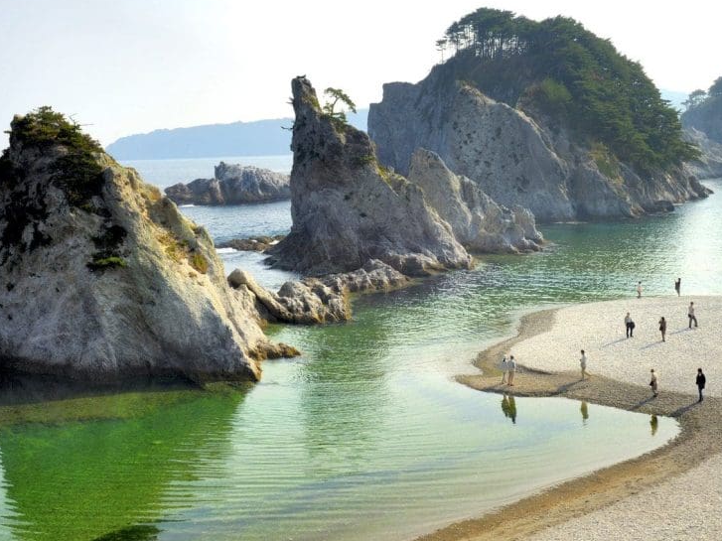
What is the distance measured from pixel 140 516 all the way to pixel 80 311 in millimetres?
17583

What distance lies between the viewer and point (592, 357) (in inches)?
1548

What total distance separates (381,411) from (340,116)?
162 ft

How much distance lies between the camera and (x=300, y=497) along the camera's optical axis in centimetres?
2507

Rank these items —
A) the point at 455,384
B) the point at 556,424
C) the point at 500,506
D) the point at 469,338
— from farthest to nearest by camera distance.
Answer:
the point at 469,338, the point at 455,384, the point at 556,424, the point at 500,506

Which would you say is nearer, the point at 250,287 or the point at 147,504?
the point at 147,504

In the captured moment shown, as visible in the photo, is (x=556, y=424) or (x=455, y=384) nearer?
(x=556, y=424)

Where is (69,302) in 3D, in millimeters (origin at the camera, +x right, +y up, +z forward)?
(-15571, -1705, 39434)

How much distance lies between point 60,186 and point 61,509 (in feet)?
67.8

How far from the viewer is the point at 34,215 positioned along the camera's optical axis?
40.8 meters

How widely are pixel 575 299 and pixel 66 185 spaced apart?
125 feet

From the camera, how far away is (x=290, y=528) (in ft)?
75.5

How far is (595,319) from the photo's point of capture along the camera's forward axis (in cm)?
4842

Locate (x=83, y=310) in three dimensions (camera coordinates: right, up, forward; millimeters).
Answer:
(-14727, -2123, 39253)

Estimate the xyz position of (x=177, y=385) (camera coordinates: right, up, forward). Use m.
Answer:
(-9.73, -6.13, 38.79)

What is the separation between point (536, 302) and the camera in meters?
56.7

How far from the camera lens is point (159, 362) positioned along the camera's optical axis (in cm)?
3930

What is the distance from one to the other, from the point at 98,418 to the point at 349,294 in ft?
96.4

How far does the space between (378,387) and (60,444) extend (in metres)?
15.0

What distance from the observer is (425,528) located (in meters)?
22.6

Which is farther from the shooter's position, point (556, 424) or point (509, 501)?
point (556, 424)

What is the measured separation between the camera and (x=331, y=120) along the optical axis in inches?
2996

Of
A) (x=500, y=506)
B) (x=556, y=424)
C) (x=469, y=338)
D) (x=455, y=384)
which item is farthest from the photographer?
(x=469, y=338)
